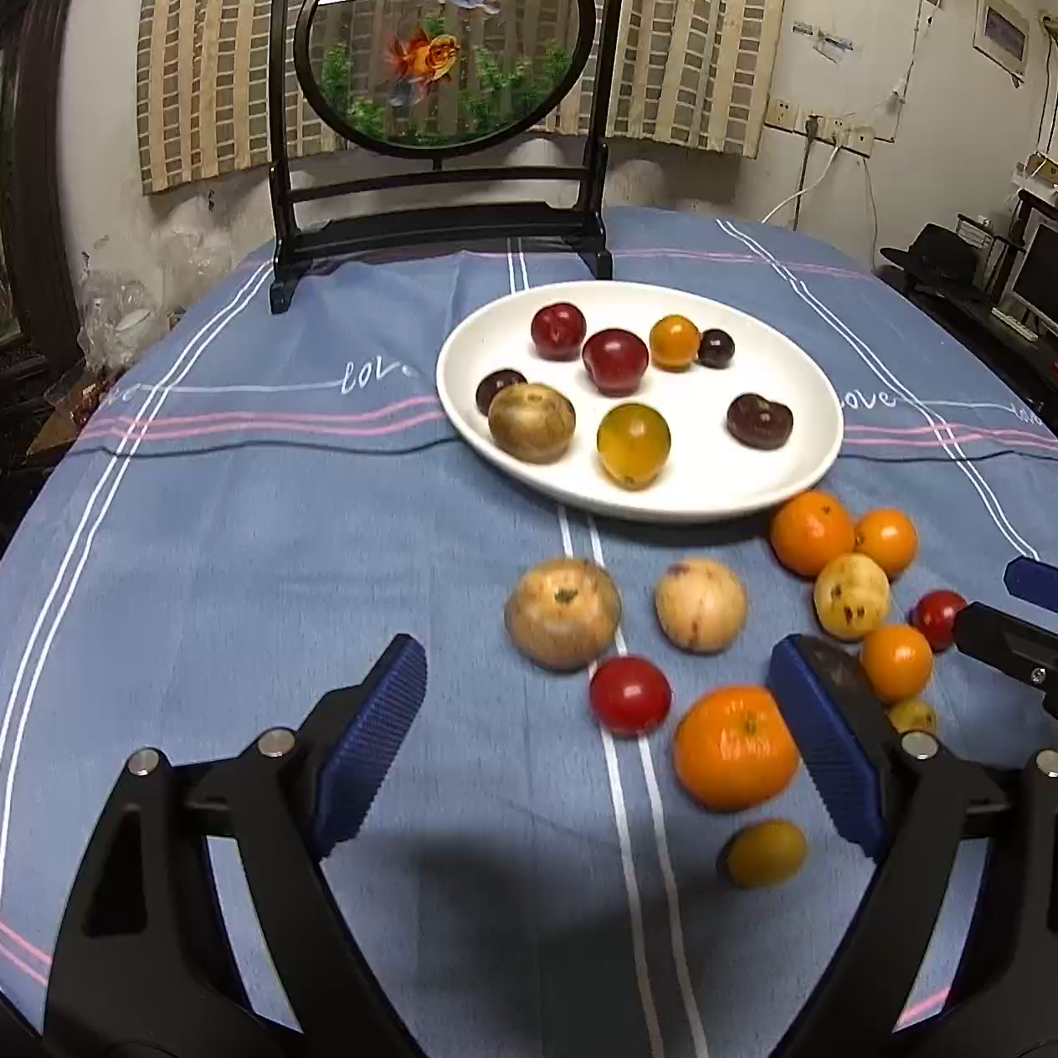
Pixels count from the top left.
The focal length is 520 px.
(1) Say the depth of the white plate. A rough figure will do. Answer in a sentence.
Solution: That's 0.26 metres.
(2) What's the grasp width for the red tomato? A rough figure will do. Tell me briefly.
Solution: Around 0.03 metres across.
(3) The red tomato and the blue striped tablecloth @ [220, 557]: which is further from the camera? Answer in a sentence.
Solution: The blue striped tablecloth is further away.
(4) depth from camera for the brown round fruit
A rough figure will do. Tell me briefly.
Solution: About 0.19 metres.
